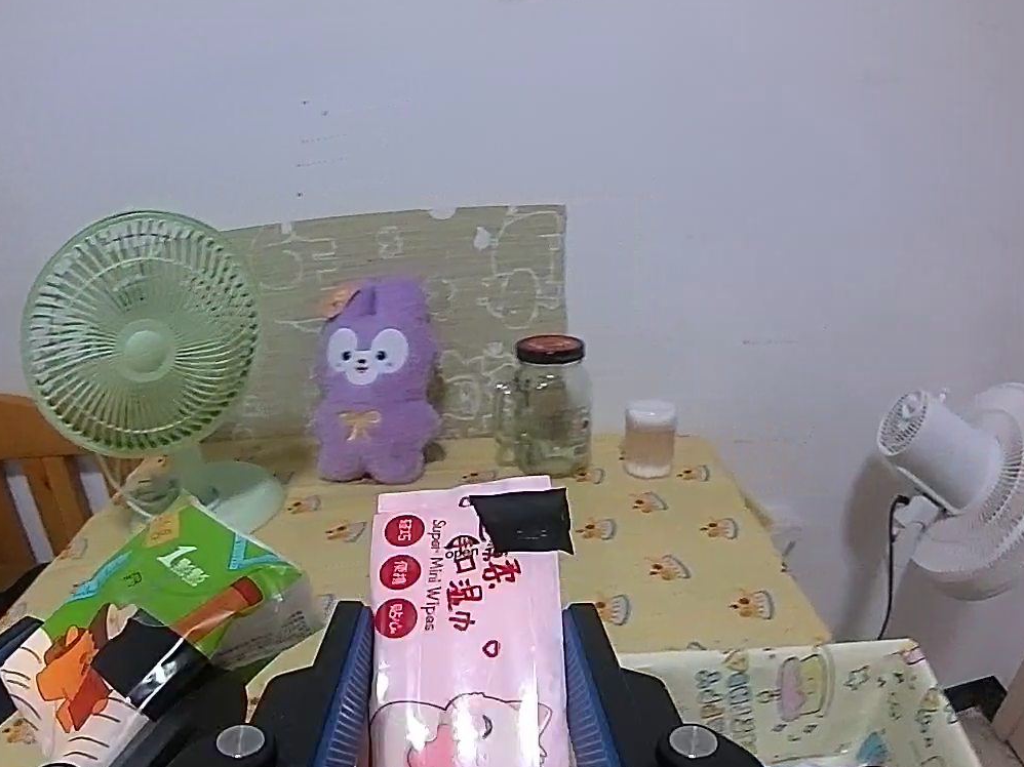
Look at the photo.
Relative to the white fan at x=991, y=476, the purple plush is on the left in the image.
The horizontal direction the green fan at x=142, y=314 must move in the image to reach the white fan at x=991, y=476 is right.
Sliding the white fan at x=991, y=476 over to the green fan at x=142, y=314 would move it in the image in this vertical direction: up.
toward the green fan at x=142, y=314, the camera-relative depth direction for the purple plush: closer
